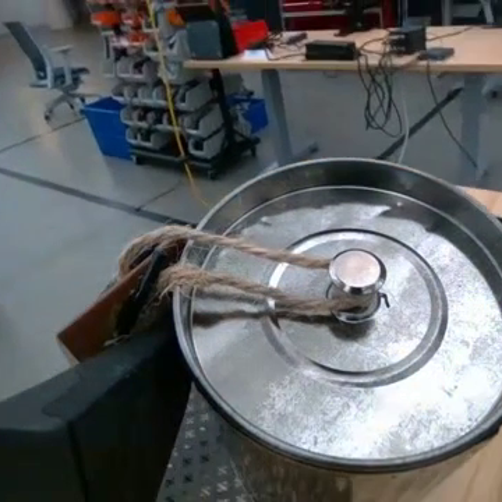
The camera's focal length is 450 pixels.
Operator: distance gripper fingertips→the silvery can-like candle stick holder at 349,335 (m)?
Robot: 0.017 m
